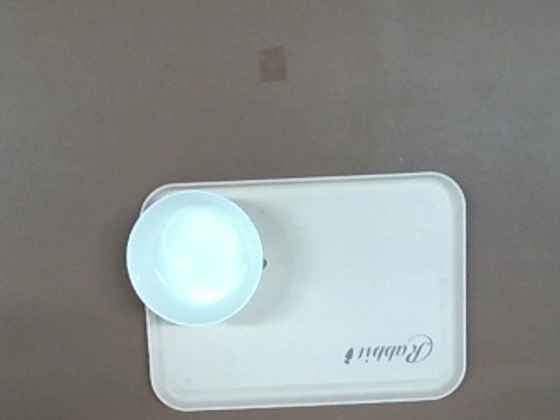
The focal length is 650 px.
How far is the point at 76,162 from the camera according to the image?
0.610 meters

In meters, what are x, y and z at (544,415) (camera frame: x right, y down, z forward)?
(0.262, 0.205, 0.641)

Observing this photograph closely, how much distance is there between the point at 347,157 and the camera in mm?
624

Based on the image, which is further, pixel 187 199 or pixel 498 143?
pixel 498 143

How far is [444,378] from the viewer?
63.3cm

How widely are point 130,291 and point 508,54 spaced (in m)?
0.416

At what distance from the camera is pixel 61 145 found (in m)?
0.609

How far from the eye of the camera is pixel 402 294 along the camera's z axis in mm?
629

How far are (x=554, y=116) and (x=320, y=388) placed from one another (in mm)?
338

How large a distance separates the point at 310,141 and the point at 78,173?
0.220 metres

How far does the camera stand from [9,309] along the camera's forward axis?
60.9 centimetres

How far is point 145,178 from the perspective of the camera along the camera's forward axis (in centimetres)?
61.4

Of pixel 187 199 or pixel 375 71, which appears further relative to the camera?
pixel 375 71

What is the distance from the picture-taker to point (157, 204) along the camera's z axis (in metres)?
0.565

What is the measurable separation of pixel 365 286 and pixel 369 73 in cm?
19.9

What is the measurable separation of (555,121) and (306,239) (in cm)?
25.7

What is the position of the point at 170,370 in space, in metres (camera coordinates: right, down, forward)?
(-0.107, 0.156, 0.618)

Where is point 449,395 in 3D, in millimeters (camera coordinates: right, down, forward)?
(167, 183, 635)

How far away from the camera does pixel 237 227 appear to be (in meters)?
0.584

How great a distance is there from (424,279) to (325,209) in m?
0.117
